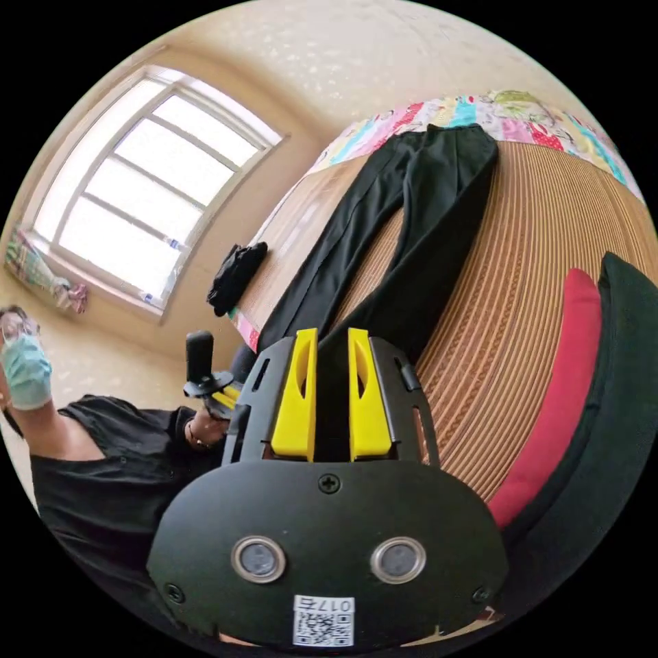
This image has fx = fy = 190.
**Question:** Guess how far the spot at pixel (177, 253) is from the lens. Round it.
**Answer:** Close to 1.13 m.

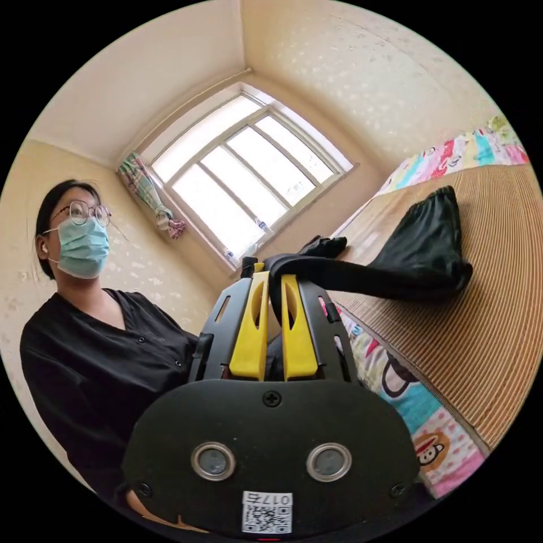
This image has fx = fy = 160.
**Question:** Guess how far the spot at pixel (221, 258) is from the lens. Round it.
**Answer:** Close to 1.53 m.

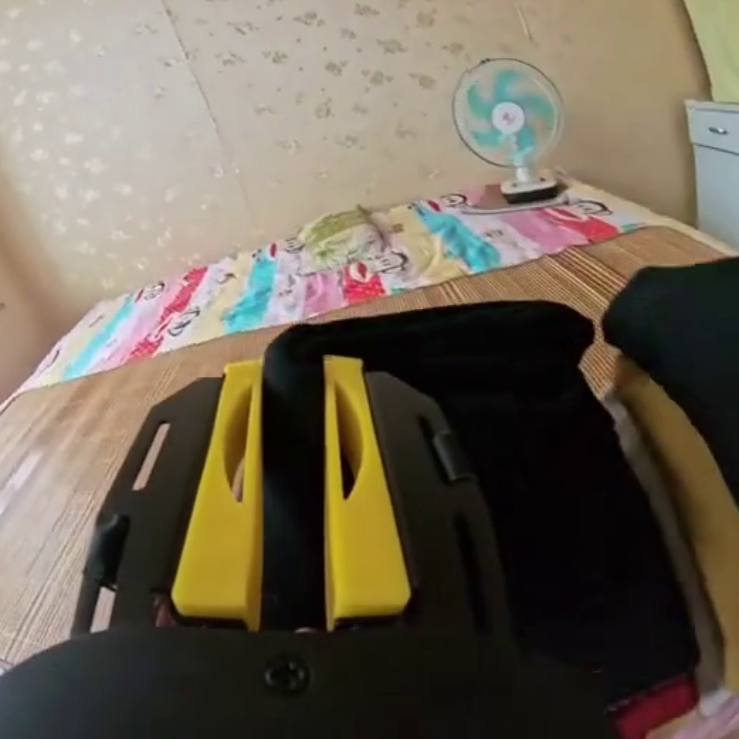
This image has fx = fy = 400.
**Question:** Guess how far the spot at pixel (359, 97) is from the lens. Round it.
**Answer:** Close to 1.27 m.

